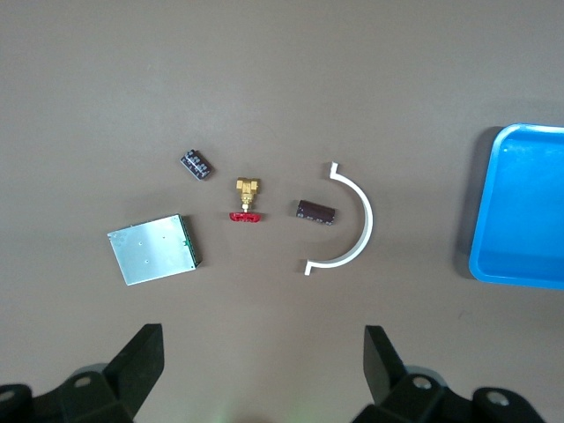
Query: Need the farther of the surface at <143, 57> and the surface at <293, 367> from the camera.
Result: the surface at <293, 367>
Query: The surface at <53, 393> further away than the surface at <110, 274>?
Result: no
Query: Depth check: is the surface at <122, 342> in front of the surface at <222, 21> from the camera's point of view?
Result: no
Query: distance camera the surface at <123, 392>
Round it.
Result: 12 cm
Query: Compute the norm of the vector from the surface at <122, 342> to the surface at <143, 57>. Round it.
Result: 52 cm
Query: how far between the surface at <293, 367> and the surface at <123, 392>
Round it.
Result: 59 cm
